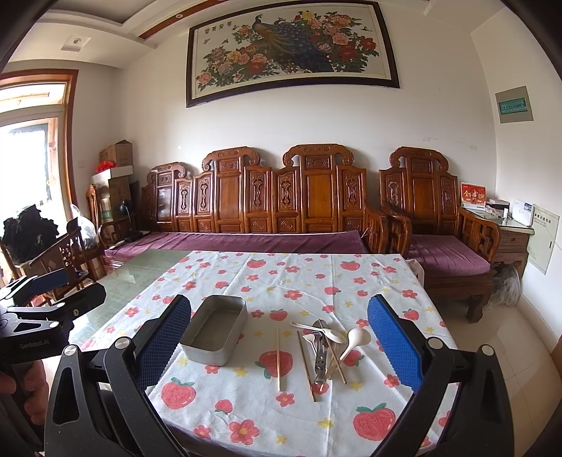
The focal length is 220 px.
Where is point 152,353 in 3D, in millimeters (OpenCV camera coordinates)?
(-54, 49, 71)

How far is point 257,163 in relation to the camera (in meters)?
1.608

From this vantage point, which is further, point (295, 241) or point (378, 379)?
point (295, 241)

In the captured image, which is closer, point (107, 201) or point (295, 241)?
point (295, 241)

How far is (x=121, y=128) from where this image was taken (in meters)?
1.784

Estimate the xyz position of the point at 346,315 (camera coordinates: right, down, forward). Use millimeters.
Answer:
(185, 215, 552)

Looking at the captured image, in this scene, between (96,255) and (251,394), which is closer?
(251,394)

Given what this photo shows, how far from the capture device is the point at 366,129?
1.385 metres

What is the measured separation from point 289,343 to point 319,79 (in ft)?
5.579

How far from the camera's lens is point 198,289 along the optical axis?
72.2 centimetres

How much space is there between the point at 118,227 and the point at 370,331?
2108 millimetres

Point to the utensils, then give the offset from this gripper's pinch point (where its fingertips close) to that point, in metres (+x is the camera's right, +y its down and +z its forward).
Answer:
(320, 345), offset (0.093, 0.211, 0.317)

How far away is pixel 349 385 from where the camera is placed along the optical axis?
339 mm

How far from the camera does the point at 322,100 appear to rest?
1.381 metres

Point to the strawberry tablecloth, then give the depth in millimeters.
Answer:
(316,278), 755 millimeters

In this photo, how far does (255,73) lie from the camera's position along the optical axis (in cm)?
137.8

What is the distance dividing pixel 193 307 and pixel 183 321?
59.1cm

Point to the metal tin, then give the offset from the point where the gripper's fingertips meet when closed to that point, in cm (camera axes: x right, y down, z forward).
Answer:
[215, 330], offset (-17.4, 21.2, 39.2)

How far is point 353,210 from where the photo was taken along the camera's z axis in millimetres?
1483

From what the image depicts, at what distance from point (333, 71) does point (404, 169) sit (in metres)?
0.930
